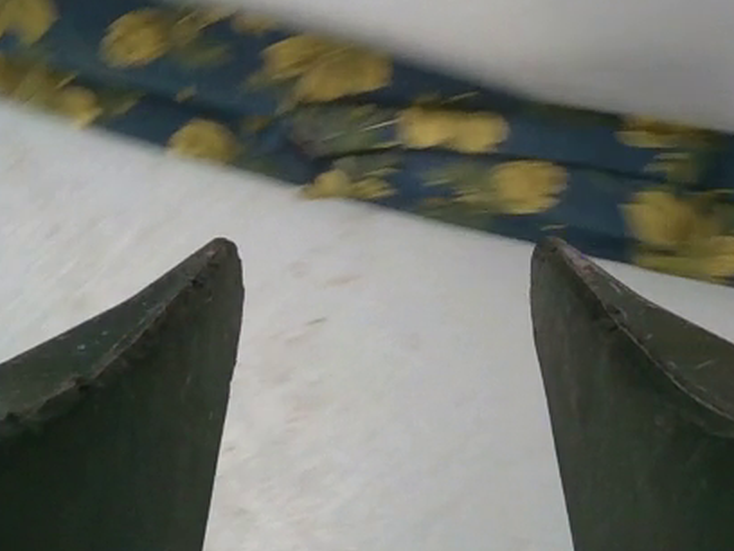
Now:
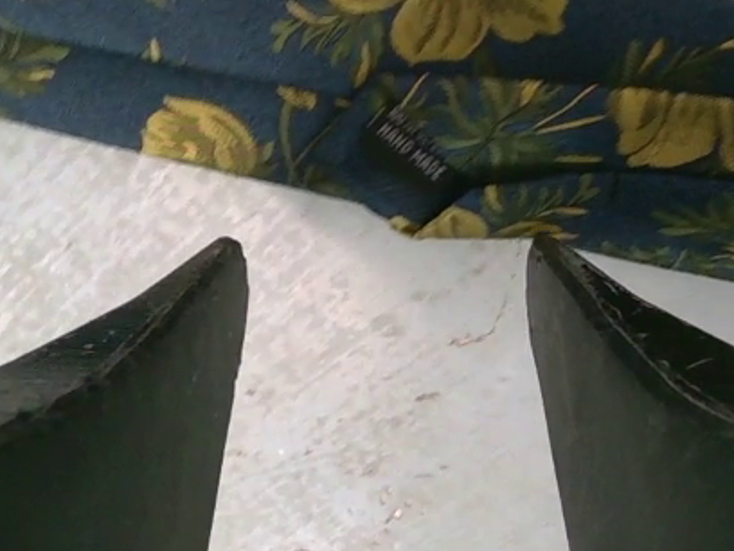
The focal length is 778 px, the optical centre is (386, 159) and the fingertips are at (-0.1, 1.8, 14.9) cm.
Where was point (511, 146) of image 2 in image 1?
[351, 138]
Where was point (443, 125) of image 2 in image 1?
[319, 129]
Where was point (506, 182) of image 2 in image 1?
[349, 157]
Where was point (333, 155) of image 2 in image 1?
[268, 148]
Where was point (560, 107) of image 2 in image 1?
[376, 116]
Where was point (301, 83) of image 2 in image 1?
[255, 111]
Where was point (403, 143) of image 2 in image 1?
[300, 140]
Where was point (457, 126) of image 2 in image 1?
[326, 129]
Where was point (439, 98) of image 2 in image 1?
[319, 114]
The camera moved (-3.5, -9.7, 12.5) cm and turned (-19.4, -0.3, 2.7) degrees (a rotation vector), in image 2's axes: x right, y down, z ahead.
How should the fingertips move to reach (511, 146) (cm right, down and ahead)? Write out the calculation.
Same point in image 1: (351, 138)
Lens distortion: small
Without the rotation = (351, 138) rotated by (19.4, 0.3, -2.7) degrees = (345, -137)
Shift in y = -137 − 146 = -283 px
Pixels from centre = -137 − 159 = -296 px
Depth = (focal length × move down − pixels from centre × move ahead) / shift = (778 × (-9.7) − (-296) × 12.5) / (-283) = (-7546.6 − (-3700)) / (-283) = -3846.6 / (-283) = 13.6 cm
Right of the camera = (x − centre x) × depth / focal length = (511 − 386) × 13.6 / 778 = 2.2 cm
Down from the camera = (y − centre y) × depth / focal length = (146 − 159) × 13.6 / 778 = -0.2 cm
Offset = (right, down, depth) − fingertips = (2.2, -0.2, 13.6) − (-0.1, 1.8, 14.9) = (2.3, -2.0, -1.3) cm
Between the fingers? no
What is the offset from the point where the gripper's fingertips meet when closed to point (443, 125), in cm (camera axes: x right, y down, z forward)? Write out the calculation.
Same point in image 1: (319, 129)
Lens distortion: small
Without the rotation = (319, 129) rotated by (19.4, 0.3, -2.7) degrees = (310, -145)
Shift in y = -145 − 125 = -270 px
Pixels from centre = -145 − 159 = -304 px
Depth = (focal length × move down − pixels from centre × move ahead) / shift = (778 × (-9.7) − (-304) × 12.5) / (-270) = (-7546.6 − (-3800)) / (-270) = -3746.6 / (-270) = 13.9 cm
Right of the camera = (x − centre x) × depth / focal length = (443 − 386) × 13.9 / 778 = 1.0 cm
Down from the camera = (y − centre y) × depth / focal length = (125 − 159) × 13.9 / 778 = -0.6 cm
Offset = (right, down, depth) − fingertips = (1.0, -0.6, 13.9) − (-0.1, 1.8, 14.9) = (1.1, -2.4, -1.0) cm
Between the fingers? no
